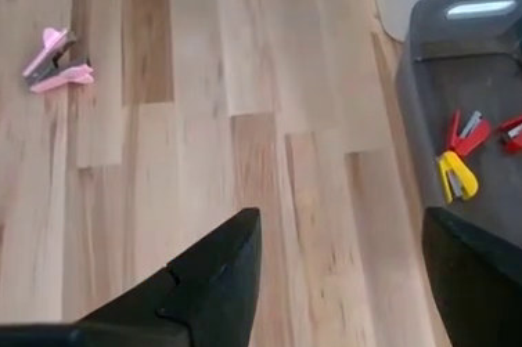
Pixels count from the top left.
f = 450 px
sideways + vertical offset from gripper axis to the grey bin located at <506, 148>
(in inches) right by 6.2 inches and down by 3.0 inches
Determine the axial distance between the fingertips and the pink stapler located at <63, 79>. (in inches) 10.5 inches
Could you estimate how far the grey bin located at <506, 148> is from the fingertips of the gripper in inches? 12.1 inches
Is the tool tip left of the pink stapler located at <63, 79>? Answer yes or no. no
